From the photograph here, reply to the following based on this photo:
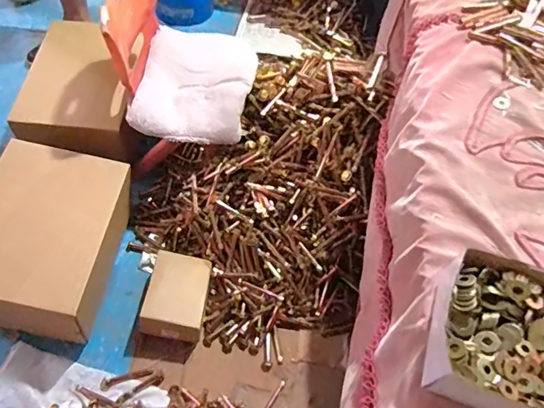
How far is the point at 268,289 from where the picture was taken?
1.045m

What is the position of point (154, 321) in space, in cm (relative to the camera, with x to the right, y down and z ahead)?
(-25.5, 25.4, 91.5)

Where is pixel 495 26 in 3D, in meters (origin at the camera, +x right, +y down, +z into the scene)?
(0.407, -0.328, 0.924)

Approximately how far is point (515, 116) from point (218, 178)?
0.589m

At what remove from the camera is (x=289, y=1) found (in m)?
1.769

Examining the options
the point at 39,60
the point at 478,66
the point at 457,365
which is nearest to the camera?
the point at 457,365

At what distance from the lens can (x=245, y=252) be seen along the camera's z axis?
1.049 meters

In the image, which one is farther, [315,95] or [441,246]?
[315,95]

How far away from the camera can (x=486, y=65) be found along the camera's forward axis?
0.872 metres

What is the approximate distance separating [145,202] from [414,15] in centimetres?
75.3

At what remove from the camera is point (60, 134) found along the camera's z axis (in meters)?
1.068

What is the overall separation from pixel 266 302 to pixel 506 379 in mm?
570

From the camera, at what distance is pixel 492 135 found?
0.790 metres

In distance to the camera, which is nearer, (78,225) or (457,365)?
(457,365)

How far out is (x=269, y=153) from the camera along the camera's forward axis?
1048 mm

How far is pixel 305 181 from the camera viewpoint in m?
1.050

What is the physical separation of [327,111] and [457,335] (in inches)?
24.05

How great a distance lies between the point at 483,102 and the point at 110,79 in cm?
83.9

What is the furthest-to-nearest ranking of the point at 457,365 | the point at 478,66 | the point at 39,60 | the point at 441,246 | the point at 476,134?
the point at 39,60
the point at 478,66
the point at 476,134
the point at 441,246
the point at 457,365

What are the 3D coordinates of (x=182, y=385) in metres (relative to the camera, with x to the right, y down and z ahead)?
(-0.197, 0.399, 0.932)

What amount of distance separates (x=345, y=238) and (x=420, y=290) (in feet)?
1.415

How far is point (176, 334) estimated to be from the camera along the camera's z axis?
94.3cm

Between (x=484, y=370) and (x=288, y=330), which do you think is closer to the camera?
(x=484, y=370)
